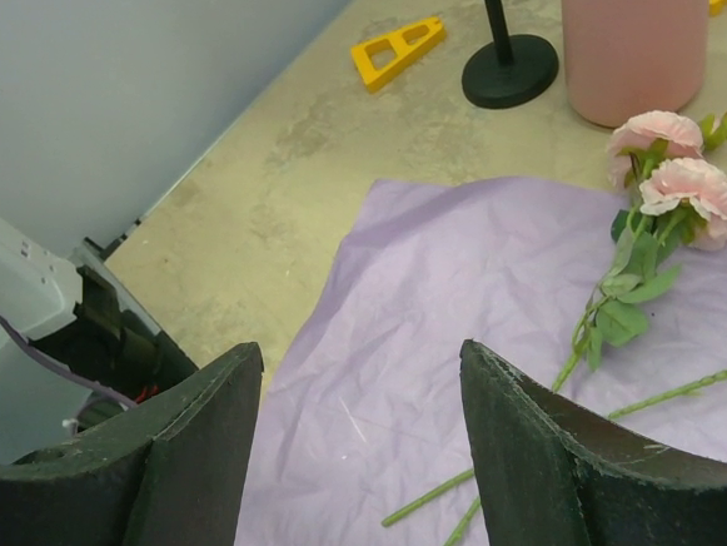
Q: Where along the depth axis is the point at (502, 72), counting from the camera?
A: approximately 0.627 metres
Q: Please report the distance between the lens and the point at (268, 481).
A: approximately 0.481 metres
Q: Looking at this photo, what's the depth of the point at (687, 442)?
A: approximately 0.377 metres
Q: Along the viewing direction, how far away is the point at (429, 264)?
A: approximately 0.527 metres
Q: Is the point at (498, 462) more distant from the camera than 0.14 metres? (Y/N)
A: N
